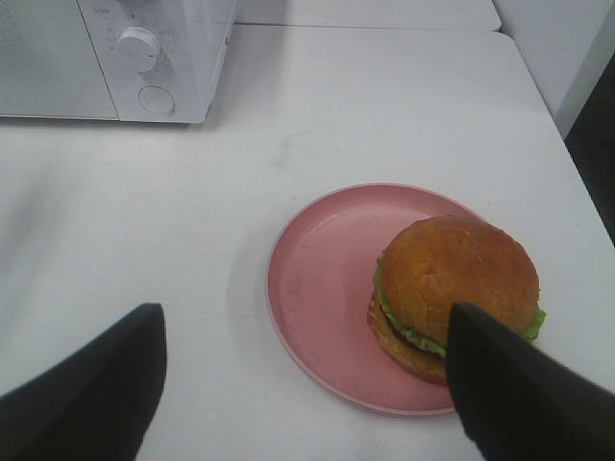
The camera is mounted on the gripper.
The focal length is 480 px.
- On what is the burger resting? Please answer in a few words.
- On a pink plate
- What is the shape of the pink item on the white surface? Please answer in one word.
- Round
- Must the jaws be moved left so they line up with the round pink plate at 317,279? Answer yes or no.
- No.
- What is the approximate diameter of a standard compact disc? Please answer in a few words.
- About 12 centimetres
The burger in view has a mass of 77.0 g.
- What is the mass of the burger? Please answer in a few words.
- 77.0 g
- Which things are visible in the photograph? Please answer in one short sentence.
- A burger, a pink plate, a white tabletop, a grey object with a round knob, and two dark gripper fingers are visible.
